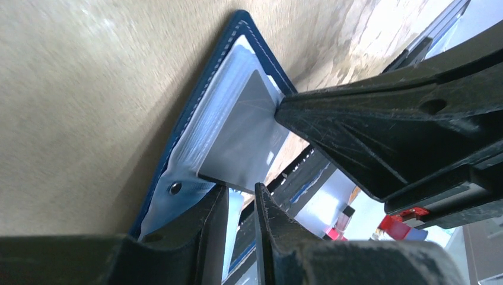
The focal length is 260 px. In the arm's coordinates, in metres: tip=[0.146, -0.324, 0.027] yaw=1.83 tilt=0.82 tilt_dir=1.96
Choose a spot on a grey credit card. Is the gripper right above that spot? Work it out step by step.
Grey credit card: pixel (252, 136)
Going straight down, the gripper lands at: (228, 176)
Error right in the picture ≈ 0.022 m
Error up in the picture ≈ 0.017 m
Picture right, in the arm's axes = (cos(yaw), sin(yaw)) = (cos(1.83), sin(1.83)) = (-0.256, 0.967)
Picture up, in the arm's axes = (-sin(yaw), cos(yaw)) = (-0.967, -0.256)
Move = error right * picture right + error up * picture up = 0.022 * (-0.256, 0.967) + 0.017 * (-0.967, -0.256) = (-0.022, 0.017) m
Goal = tip + move = (0.146, -0.324) + (-0.022, 0.017) = (0.124, -0.307) m
Distance to move = sqrt((-0.022)^2 + 0.017^2) = 0.028 m
Lined up (within 0.02 m)? 0.028 >= 0.02, so no
